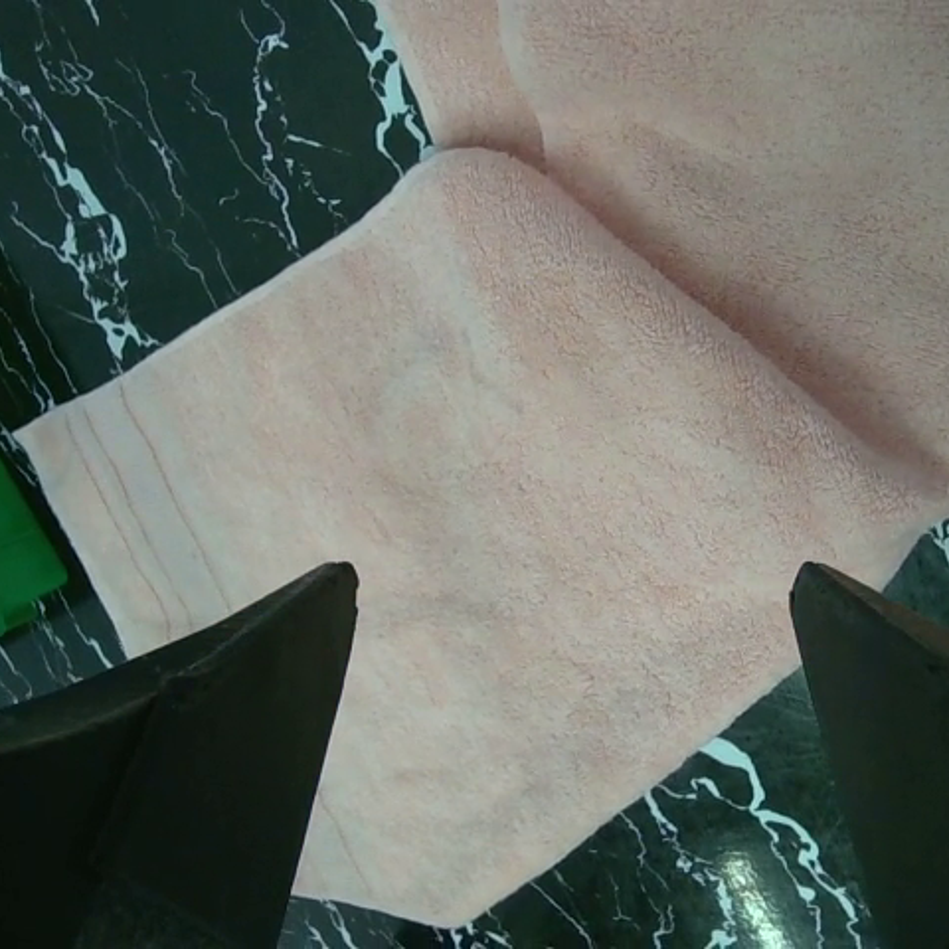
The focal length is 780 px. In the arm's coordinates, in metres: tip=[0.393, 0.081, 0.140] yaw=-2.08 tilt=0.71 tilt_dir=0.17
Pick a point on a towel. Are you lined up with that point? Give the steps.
Towel: pixel (694, 346)
Going straight down, the gripper lands at: (731, 450)
Offset right in the picture ≈ -0.013 m
Offset up in the picture ≈ 0.029 m
Picture right, in the arm's axes = (cos(yaw), sin(yaw)) = (cos(-2.08), sin(-2.08)) = (-0.487, -0.873)
Picture up, in the arm's axes = (-sin(yaw), cos(yaw)) = (0.873, -0.487)
Move = offset right × picture right + offset up × picture up = -0.013 × (-0.487, -0.873) + 0.029 × (0.873, -0.487) = (0.032, -0.003) m
Goal = tip + move = (0.393, 0.081) + (0.032, -0.003) = (0.425, 0.078) m
Distance to move = √(0.032² + (-0.003)²) = 0.032 m
Lined up (within 0.02 m)? 0.032 ≥ 0.02, so no
